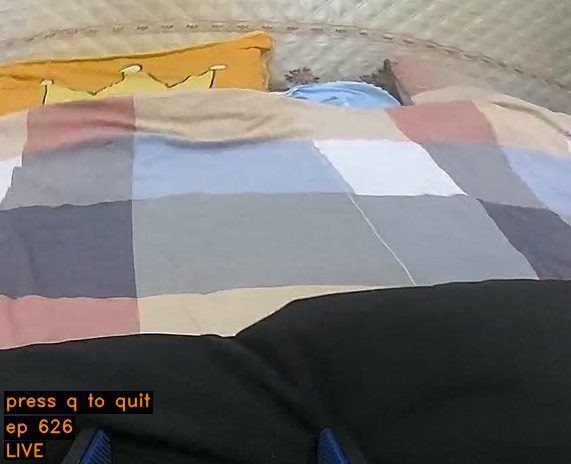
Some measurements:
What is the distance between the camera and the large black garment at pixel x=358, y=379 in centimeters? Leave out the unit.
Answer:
12.7
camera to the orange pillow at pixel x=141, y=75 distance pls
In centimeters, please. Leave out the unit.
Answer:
68.0
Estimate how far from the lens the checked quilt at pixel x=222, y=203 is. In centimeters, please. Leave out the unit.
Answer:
46.8
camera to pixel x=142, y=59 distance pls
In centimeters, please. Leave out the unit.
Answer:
76.4
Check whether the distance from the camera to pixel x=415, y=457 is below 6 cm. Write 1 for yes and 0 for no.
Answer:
0
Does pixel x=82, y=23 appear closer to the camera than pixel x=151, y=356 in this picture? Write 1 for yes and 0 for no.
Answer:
0
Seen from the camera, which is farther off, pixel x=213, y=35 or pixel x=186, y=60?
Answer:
pixel x=213, y=35
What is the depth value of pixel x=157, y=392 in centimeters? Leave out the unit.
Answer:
11.4
